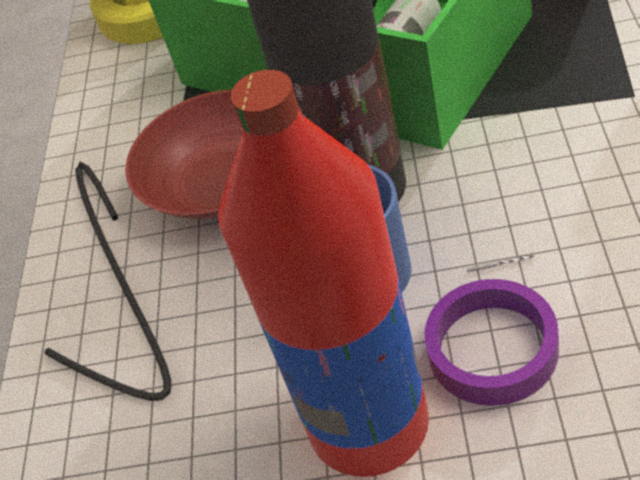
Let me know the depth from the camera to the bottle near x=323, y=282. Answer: It's about 50.4 cm away.
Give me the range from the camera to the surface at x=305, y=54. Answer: I'd estimate 68.4 cm.
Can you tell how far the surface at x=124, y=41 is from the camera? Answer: That's 105.6 cm.
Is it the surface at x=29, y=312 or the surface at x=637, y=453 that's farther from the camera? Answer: The surface at x=29, y=312 is the farther one.
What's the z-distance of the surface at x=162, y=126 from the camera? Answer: The depth is 90.4 cm.
